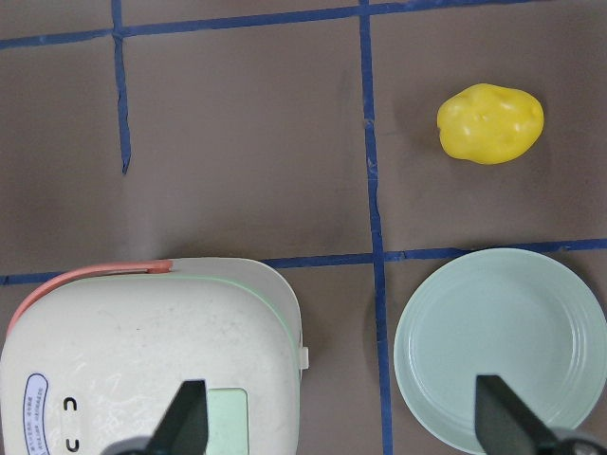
What is the true 3D distance from point 412,429 to point 269,414? -> 23.5 cm
depth from camera for point 69,99 -> 44.0 cm
What's the range from the camera to point 29,168? -> 44.5 cm
what depth is point 176,161 at -> 43.7 cm
Depth to point 349,425, please. -> 44.0 cm
distance camera point 370,62 -> 42.2 cm
Depth estimate for point 269,414, please. -> 26.2 cm
Quick one: depth of point 412,429? -> 43.8 cm
